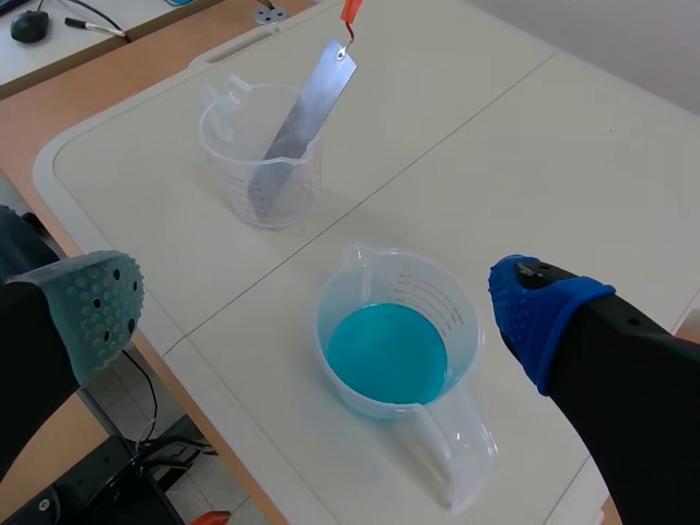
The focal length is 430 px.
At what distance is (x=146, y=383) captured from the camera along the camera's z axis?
3.798 feet

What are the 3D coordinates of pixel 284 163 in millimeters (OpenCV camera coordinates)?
(-48, -65, 290)

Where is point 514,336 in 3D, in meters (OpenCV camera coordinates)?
(0.038, 0.018, 0.102)

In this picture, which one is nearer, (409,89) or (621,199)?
(621,199)

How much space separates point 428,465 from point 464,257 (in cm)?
16.3

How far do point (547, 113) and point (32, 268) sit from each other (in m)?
1.07

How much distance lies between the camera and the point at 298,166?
29.5 cm

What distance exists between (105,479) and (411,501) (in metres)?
0.36

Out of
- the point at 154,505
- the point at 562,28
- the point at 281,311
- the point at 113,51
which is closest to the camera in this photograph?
the point at 281,311

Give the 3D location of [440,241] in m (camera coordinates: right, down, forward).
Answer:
(0.071, -0.016, 0.365)

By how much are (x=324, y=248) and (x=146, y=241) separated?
0.498 ft

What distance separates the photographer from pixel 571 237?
367mm

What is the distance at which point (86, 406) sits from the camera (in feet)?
1.60

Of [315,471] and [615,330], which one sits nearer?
[615,330]

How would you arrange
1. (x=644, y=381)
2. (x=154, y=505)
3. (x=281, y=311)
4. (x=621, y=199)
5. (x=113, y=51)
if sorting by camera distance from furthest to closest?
(x=113, y=51), (x=154, y=505), (x=621, y=199), (x=281, y=311), (x=644, y=381)

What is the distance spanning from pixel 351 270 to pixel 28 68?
0.90 meters

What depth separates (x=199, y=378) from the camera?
0.30 m

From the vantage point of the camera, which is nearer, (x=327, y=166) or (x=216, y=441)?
(x=216, y=441)

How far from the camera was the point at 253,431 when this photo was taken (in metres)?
0.29

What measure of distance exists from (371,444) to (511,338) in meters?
0.21

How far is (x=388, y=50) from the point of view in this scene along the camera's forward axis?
503mm

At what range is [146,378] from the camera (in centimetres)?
116.5

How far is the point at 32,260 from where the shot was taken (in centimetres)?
95.0
